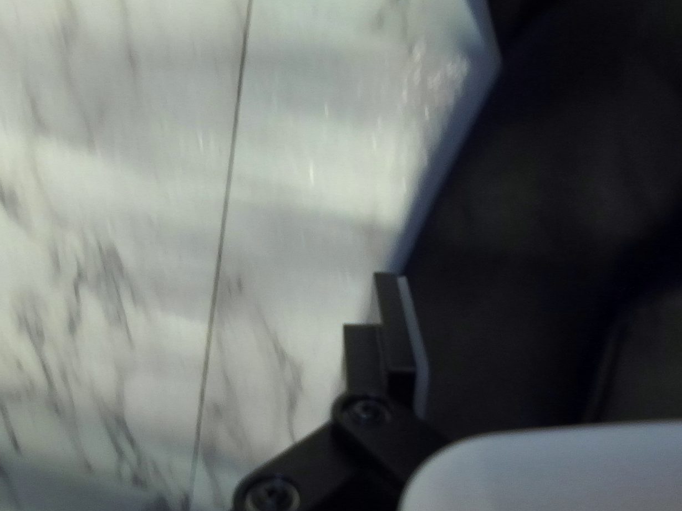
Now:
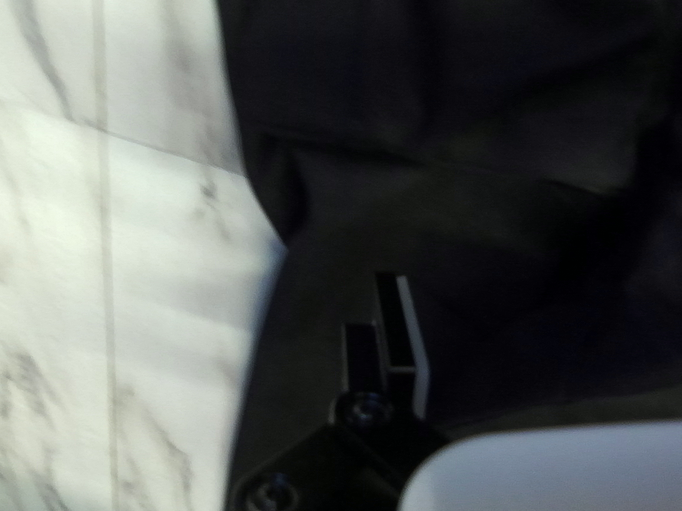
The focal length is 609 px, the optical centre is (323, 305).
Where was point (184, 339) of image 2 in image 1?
[320, 211]
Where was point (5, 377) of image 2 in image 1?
[79, 279]
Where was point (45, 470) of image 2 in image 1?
[115, 397]
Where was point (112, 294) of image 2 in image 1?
[235, 155]
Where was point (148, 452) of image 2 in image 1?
[249, 366]
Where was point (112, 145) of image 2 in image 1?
out of view
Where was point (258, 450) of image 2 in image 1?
hidden
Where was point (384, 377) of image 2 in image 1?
on the gripper
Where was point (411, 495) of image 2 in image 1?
on the gripper
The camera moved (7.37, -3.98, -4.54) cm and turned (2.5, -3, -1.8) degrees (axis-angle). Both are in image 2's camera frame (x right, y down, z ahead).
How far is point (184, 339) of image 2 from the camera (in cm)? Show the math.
In image 1: (320, 211)
Lens distortion: small
Corrected for the turn = (320, 211) rotated by (-2.5, 3, 1.8) degrees = (354, 238)
Parallax in x = 354 - 184 = 170 px
Pixels from centre = 354 - 323 = 31 px
Depth = (focal length × move right - pixels from centre × move ahead) / parallax = (609 × 7.37 - 31 × (-4.54)) / 170 = (4488.33 - (-140.74)) / 170 = 4629.07 / 170 = 27.2 cm
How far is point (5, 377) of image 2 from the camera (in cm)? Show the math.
In image 1: (79, 279)
Lens distortion: small
Corrected for the turn = (79, 279) rotated by (-2.5, 3, 1.8) degrees = (116, 299)
Parallax in x = 116 - 5 = 111 px
Pixels from centre = 116 - 323 = -207 px
Depth = (focal length × move right - pixels from centre × move ahead) / parallax = (609 × 7.37 - (-207) × (-4.54)) / 111 = (4488.33 - 939.78) / 111 = 3548.55 / 111 = 32.0 cm
